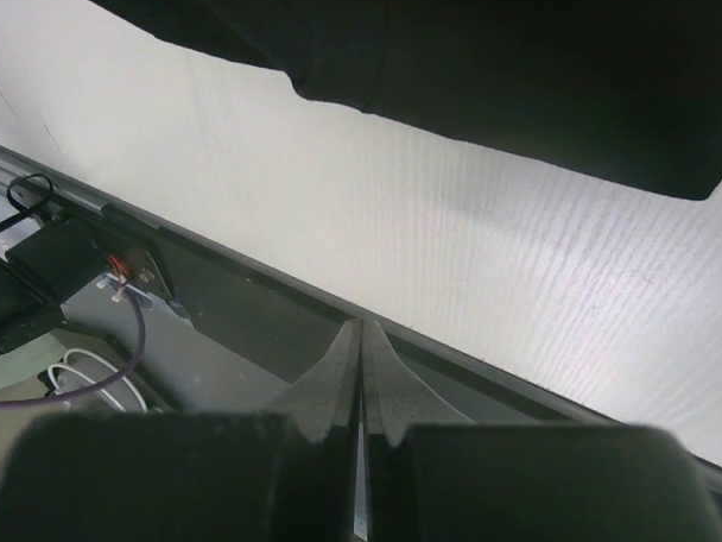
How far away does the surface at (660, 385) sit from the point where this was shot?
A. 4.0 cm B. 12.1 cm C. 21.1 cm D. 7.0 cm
C. 21.1 cm
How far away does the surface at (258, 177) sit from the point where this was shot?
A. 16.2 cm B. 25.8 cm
B. 25.8 cm
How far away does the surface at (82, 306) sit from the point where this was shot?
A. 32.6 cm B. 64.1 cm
B. 64.1 cm
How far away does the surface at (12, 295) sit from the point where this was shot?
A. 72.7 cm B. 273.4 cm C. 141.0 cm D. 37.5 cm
D. 37.5 cm
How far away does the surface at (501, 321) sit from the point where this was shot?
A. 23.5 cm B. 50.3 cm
A. 23.5 cm
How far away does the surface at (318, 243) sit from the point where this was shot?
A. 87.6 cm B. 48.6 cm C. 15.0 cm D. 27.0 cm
D. 27.0 cm
